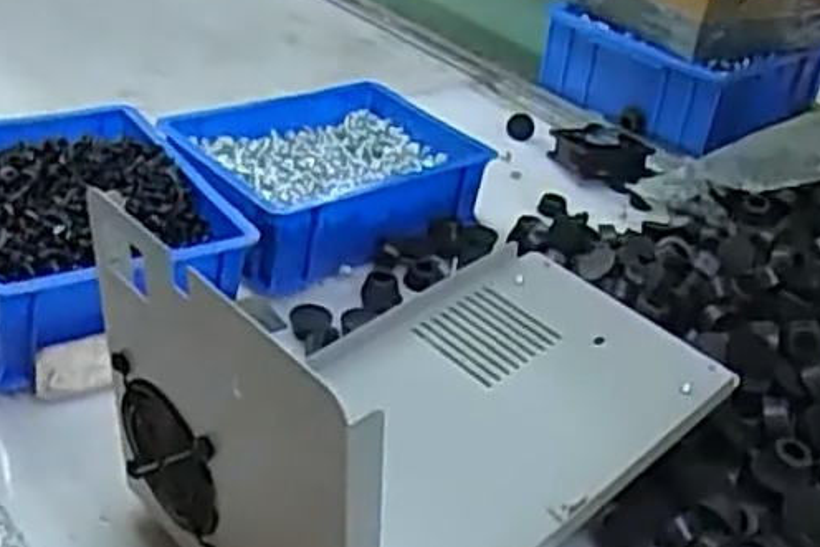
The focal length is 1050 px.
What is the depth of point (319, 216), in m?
0.698
